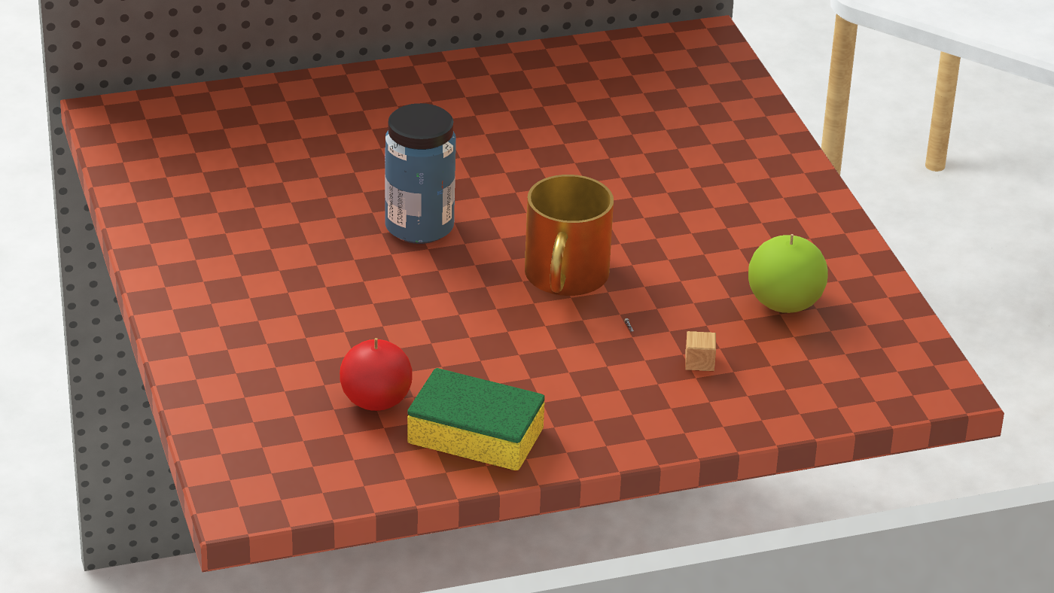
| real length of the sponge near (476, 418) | 0.11 metres |
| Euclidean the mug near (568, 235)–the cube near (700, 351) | 0.17 metres |
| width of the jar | 0.06 metres |
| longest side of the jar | 0.13 metres |
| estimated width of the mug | 0.08 metres |
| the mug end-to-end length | 0.11 metres |
